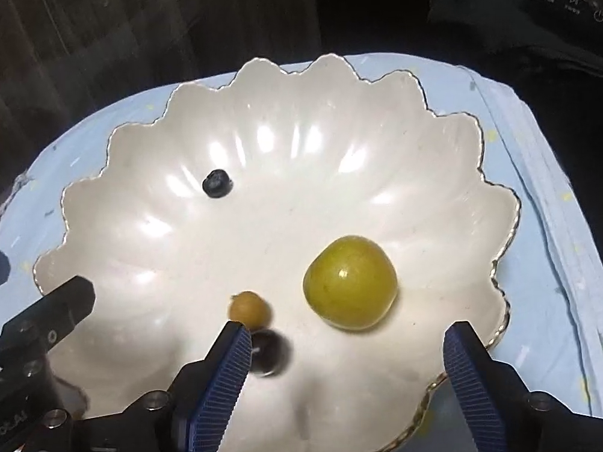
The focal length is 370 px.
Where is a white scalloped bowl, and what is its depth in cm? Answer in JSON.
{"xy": [282, 150], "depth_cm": 28.2}
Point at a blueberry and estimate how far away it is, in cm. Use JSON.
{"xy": [217, 183], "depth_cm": 26.4}
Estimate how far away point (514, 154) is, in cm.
27.0
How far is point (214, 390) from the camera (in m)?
0.080
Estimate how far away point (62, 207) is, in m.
0.203
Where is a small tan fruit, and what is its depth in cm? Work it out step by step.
Pixel: (250, 309)
Edge pixels: (230, 299), (270, 321)
Apparent size = √((270 - 230)² + (321 - 299)²) = 46 px
Real size ≈ 2.6 cm
Distance = focal length · real size / apparent size = 370 · 2.6 / 46 = 20.9 cm
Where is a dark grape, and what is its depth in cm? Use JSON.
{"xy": [268, 352], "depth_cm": 18.1}
